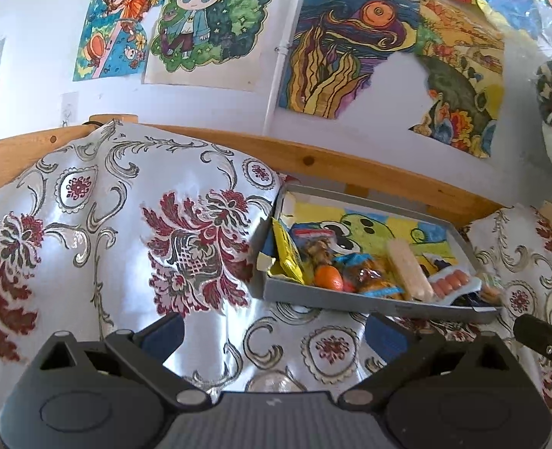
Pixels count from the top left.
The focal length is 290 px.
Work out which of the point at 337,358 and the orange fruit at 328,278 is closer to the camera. The point at 337,358.
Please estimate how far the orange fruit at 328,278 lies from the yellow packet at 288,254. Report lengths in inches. About 2.1 inches.
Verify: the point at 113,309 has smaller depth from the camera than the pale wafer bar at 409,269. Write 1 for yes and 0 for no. 1
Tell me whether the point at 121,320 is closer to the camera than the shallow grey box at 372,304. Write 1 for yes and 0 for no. 1
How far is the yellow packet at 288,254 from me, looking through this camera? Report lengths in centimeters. About 31.6 centimeters.
